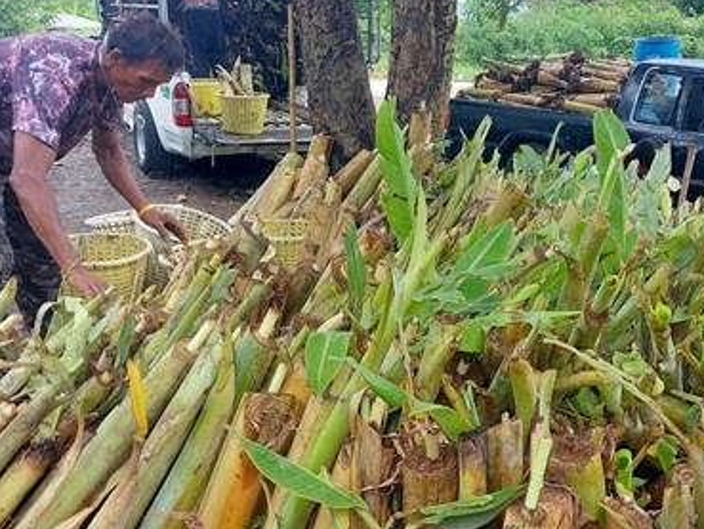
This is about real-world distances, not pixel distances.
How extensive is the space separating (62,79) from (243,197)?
4.95 metres

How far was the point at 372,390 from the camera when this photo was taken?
3.94ft

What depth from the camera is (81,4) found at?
126ft

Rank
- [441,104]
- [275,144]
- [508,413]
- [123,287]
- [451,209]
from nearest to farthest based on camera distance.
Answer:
[508,413]
[451,209]
[123,287]
[441,104]
[275,144]

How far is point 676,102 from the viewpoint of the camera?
6.28m

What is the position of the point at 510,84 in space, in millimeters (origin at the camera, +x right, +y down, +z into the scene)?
(1742, -1965, 8189)

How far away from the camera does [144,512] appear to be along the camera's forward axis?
1.29 metres

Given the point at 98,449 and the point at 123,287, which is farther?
the point at 123,287

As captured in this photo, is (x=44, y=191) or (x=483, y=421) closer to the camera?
(x=483, y=421)

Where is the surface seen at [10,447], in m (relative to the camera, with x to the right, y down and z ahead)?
(-0.62, 0.33, 1.42)

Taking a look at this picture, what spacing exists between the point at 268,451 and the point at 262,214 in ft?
7.77

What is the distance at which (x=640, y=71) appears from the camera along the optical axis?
6.53 m

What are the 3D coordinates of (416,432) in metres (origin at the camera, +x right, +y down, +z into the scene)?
(0.10, 0.26, 1.16)

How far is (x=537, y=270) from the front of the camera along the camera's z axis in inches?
59.2

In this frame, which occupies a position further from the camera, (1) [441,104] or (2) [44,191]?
(1) [441,104]

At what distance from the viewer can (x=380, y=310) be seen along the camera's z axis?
1.38 meters

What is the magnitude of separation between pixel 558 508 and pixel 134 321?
3.45 feet

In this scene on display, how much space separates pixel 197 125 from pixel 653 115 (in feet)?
13.7

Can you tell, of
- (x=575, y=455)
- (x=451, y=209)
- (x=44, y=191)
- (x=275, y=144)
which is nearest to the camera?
(x=575, y=455)

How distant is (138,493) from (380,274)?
25.3 inches

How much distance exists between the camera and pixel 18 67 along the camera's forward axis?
9.46 ft

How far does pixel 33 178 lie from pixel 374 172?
120 cm

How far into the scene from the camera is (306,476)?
1051 mm
